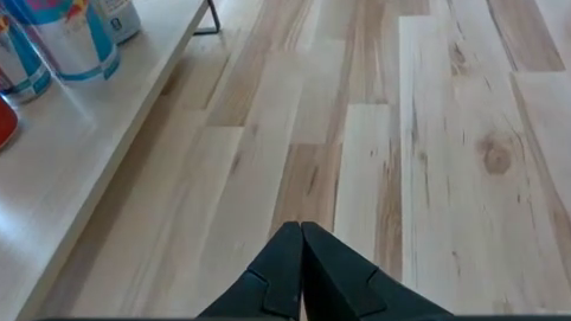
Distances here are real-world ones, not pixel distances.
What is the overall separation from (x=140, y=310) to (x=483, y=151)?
0.874ft

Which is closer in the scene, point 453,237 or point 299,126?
point 453,237

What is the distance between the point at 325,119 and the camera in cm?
33.7

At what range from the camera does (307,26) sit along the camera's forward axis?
446mm

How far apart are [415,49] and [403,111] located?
0.308ft

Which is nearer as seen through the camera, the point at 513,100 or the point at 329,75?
the point at 513,100

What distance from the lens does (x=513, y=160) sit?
0.921 feet

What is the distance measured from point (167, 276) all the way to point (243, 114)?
164 millimetres

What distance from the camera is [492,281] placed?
0.23m

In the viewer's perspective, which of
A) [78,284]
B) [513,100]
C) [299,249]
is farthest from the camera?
[513,100]

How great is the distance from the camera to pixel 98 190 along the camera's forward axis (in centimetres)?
26.3

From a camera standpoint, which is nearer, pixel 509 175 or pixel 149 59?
pixel 509 175

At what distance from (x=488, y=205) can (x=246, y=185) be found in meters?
0.17

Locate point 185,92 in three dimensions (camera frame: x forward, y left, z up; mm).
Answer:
(393, 103, 69)

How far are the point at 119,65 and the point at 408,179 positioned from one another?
0.905 feet

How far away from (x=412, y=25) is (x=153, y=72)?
0.888 feet

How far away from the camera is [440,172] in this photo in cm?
28.2

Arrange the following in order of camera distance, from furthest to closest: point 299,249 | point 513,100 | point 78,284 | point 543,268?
point 513,100 > point 78,284 > point 543,268 > point 299,249

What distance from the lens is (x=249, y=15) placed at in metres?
0.48

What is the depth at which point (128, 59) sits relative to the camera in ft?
1.20

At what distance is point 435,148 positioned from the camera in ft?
0.98

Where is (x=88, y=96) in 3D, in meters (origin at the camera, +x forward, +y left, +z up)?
(0.332, 0.175, 0.057)

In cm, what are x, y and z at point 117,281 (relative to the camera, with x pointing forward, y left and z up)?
(25.6, 11.6, -8.3)
